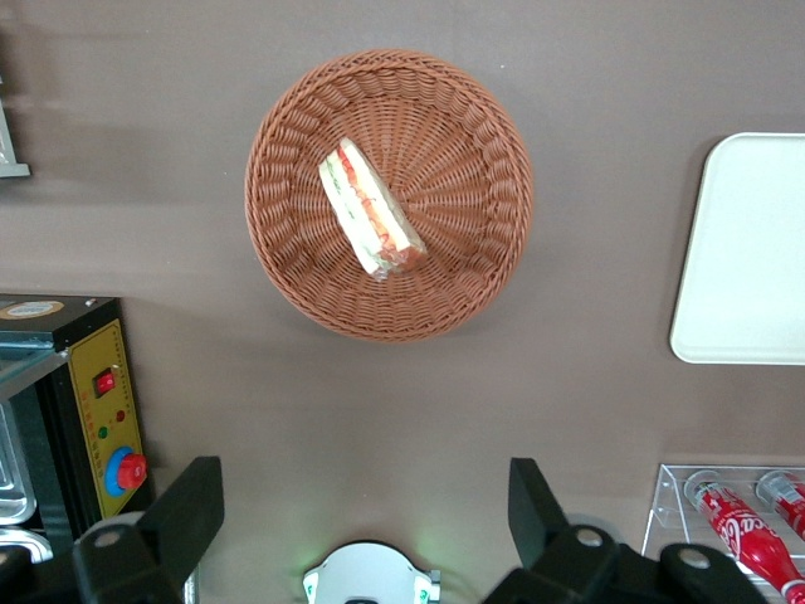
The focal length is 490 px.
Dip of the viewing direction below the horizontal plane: 72°
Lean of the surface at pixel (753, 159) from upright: 89°
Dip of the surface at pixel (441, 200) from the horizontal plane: 2°
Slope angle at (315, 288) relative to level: 56°
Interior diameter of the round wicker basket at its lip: 10.8 in
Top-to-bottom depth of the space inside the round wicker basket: 1.9 in
